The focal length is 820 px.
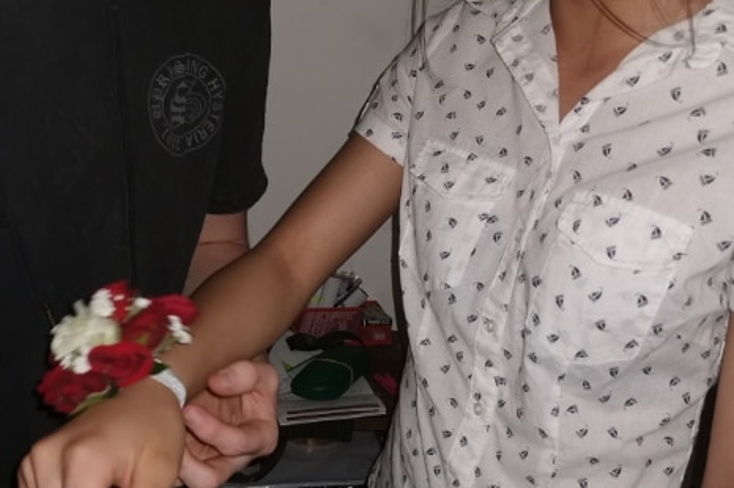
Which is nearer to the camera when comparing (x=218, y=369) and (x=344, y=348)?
(x=218, y=369)

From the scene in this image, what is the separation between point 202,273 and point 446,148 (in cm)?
40

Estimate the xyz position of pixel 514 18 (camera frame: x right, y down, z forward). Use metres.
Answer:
(0.19, -0.30, 1.09)

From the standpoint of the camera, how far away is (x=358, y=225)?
1119 mm

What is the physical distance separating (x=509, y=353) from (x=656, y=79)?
350 millimetres

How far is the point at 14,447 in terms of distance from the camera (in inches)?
36.9

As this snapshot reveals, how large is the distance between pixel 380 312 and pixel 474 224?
923mm

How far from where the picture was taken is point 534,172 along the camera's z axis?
3.22ft

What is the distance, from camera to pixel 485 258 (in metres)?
1.00

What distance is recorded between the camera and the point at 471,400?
989 millimetres

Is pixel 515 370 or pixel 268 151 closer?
pixel 515 370

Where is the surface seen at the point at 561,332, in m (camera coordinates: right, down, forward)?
(0.21, 0.10, 0.91)

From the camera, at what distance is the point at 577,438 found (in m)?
0.92

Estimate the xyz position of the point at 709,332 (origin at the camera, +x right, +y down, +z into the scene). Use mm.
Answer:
(375, 98, 903)

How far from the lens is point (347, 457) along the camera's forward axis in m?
1.66

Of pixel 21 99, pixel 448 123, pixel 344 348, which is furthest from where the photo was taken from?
pixel 344 348

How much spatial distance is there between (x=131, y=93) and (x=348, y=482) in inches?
36.3

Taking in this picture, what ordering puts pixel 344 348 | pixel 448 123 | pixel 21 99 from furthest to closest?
pixel 344 348
pixel 448 123
pixel 21 99

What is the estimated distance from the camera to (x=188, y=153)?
1.06 m

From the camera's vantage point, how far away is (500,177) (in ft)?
3.31

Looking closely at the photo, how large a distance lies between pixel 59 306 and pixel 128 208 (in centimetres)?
14

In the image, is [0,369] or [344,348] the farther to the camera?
[344,348]

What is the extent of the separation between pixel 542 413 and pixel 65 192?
23.5 inches
